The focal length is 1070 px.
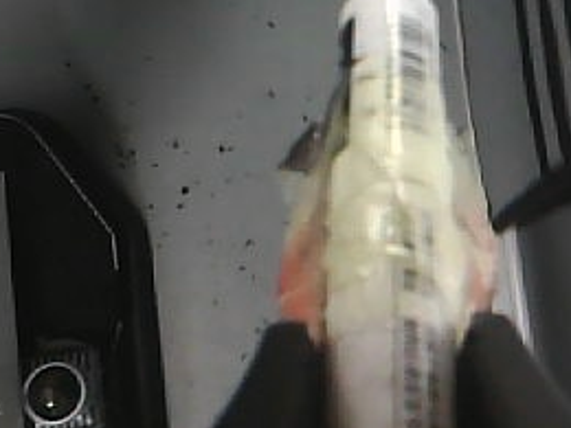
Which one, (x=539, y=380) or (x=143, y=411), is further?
(x=143, y=411)

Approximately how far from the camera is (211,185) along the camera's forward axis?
1105mm

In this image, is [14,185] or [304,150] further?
[14,185]

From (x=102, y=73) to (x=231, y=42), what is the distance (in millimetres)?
136

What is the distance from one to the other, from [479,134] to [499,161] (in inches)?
1.74

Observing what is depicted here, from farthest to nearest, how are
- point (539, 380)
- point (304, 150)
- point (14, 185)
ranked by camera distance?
point (14, 185), point (304, 150), point (539, 380)

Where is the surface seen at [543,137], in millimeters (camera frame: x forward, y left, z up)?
(485, -119, 35)

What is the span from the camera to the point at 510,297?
0.636 meters

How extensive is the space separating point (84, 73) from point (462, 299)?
1047 mm

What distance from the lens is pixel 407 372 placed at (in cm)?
10.5

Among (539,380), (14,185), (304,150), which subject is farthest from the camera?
(14,185)

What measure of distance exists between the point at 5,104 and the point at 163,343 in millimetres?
294

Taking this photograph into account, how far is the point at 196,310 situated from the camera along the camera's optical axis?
108.8 cm

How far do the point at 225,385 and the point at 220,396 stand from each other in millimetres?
11

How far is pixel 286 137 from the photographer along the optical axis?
1107 mm

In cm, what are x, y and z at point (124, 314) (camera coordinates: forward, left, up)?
(96.8, 13.9, -8.6)

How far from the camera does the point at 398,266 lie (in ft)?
0.375

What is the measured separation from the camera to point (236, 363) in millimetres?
1079

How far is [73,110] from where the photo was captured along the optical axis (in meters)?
1.124

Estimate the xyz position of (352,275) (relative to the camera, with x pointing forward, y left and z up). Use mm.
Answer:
(115, -7, -7)

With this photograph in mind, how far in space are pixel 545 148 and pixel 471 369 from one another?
0.397m

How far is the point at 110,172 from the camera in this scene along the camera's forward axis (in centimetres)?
110.9

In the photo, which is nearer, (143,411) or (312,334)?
(312,334)
